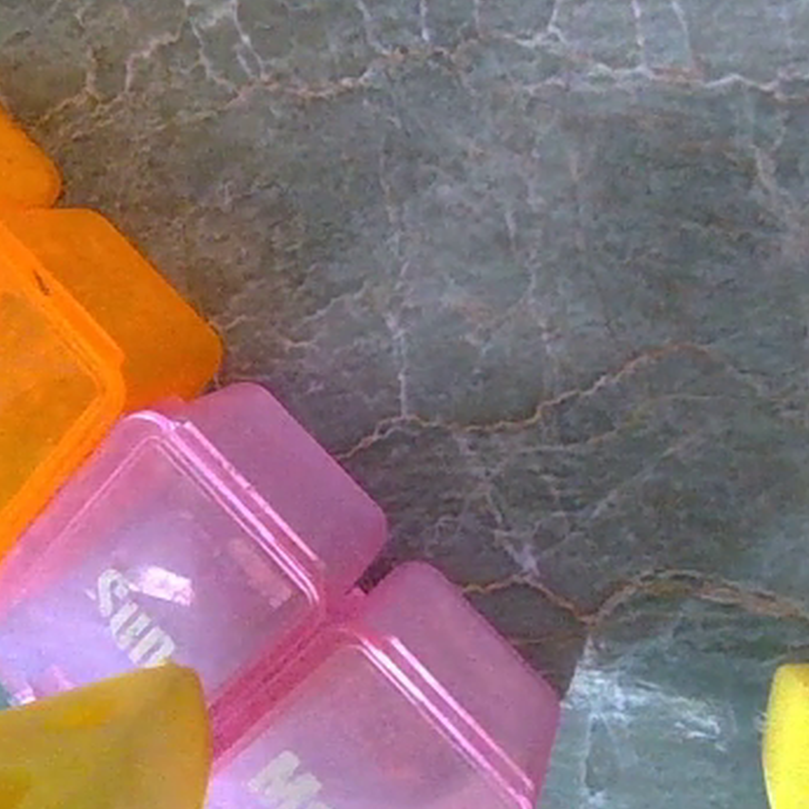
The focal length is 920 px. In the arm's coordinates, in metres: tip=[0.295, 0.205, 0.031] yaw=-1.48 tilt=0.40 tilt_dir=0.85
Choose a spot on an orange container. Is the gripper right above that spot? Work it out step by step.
Orange container: pixel (3, 336)
Spot straight below the gripper: (489, 709)
Offset right in the image ~ -0.048 m
Offset up in the image ~ 0.038 m
Image right, in the arm's axes = (cos(yaw), sin(yaw)) = (cos(-1.48), sin(-1.48)) = (0.091, -0.996)
Image up, in the arm's axes = (-sin(yaw), cos(yaw)) = (0.996, 0.091)
Move = offset right * image right + offset up * image up = -0.048 * (0.091, -0.996) + 0.038 * (0.996, 0.091) = (0.033, 0.051) m
New position = tip + move = (0.295, 0.205) + (0.033, 0.051) = (0.328, 0.256) m
Length of the move = sqrt(0.033**2 + 0.051**2) = 0.061 m
Lined up (within 0.02 m)? 0.061 >= 0.02, so no
